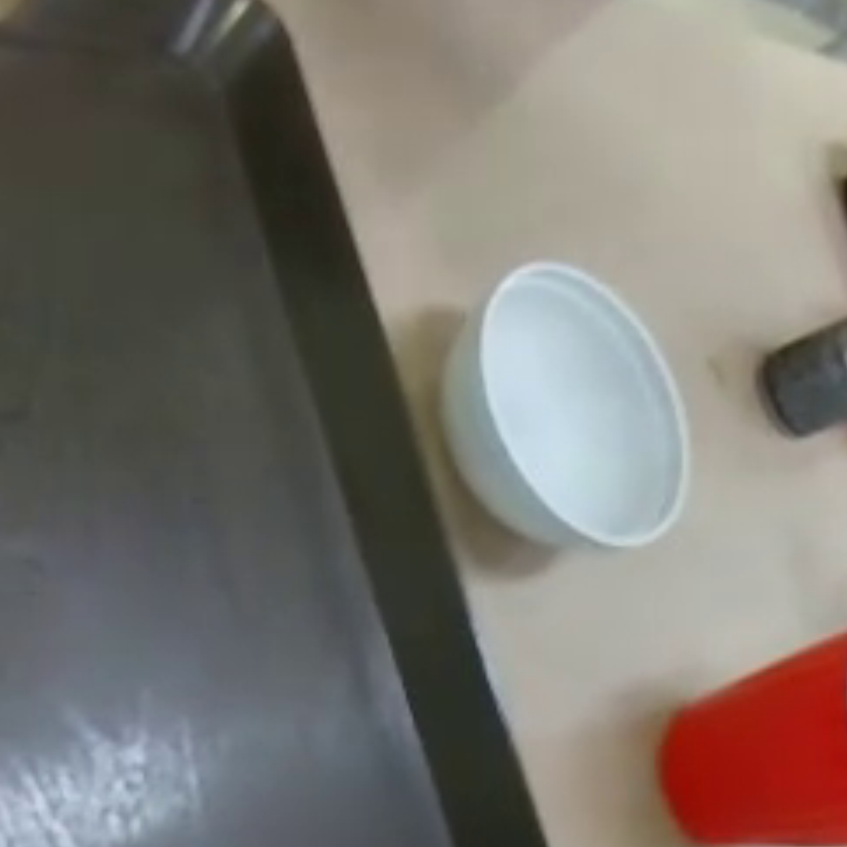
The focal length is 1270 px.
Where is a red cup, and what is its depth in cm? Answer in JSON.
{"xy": [841, 743], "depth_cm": 45.9}
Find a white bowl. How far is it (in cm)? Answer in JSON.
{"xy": [561, 404], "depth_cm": 51.3}
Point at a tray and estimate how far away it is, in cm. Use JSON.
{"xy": [33, 726], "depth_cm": 34.0}
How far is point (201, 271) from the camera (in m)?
0.417
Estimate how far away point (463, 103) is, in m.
0.549
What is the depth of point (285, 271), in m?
0.436
